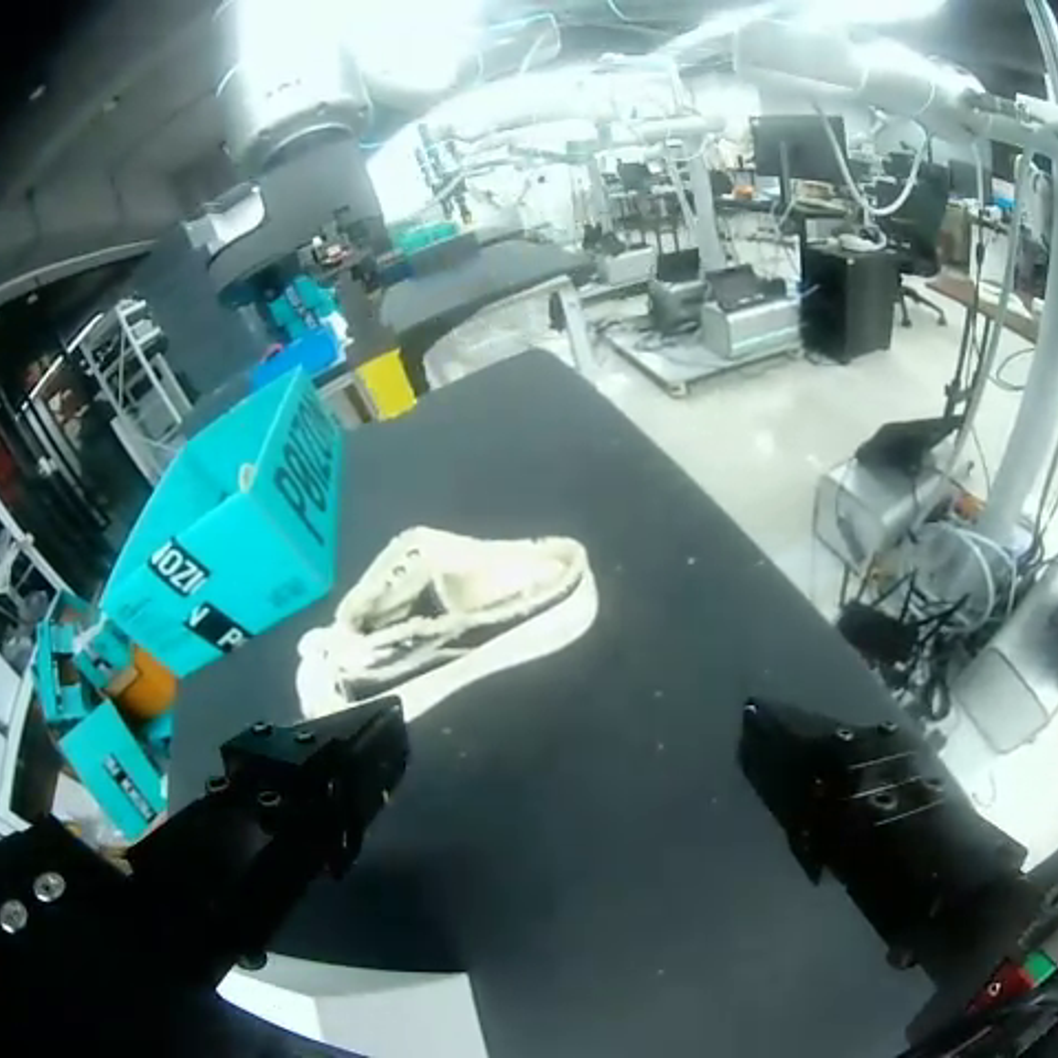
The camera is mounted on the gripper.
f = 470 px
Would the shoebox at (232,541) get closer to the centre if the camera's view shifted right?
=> No.
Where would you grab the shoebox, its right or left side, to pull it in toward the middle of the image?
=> Right.
